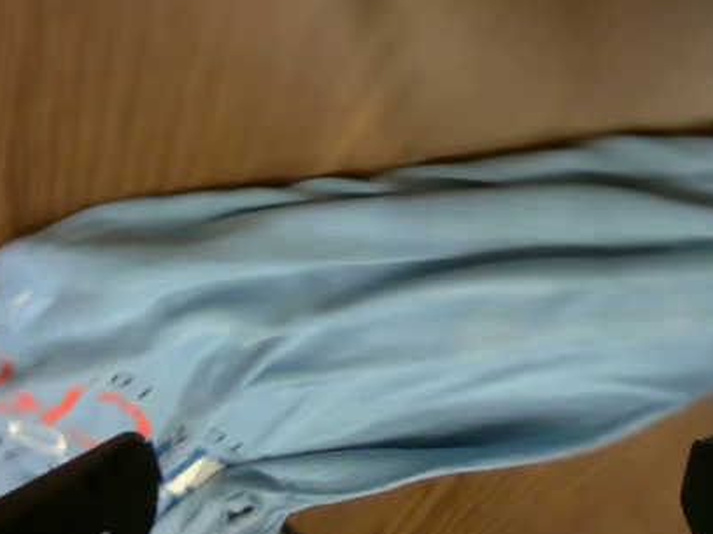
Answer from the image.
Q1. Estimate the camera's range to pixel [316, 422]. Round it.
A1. 0.33 m.

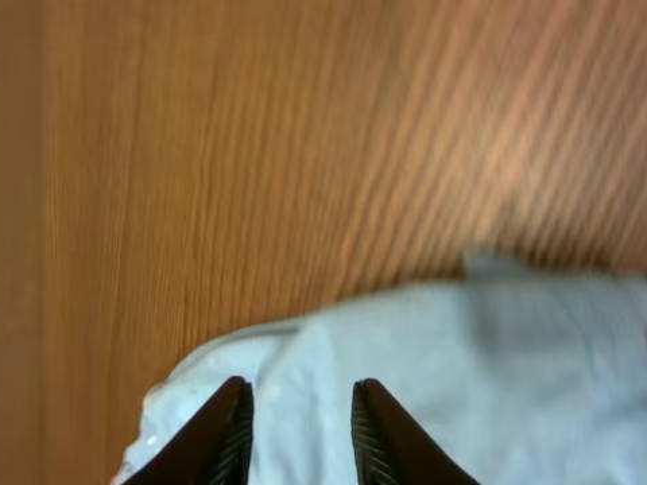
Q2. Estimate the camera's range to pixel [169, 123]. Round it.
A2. 0.30 m.

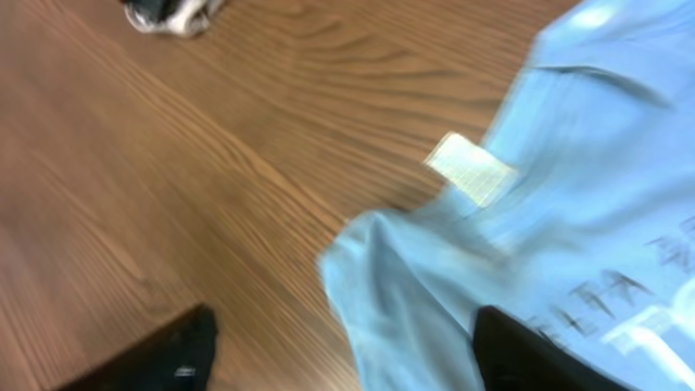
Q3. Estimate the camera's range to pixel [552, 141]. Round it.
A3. 0.20 m.

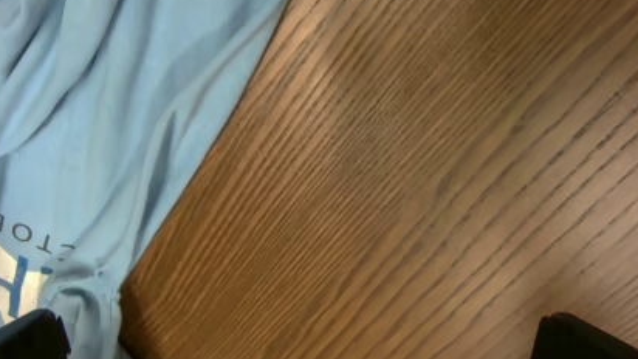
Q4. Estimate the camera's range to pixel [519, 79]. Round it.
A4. 0.22 m.

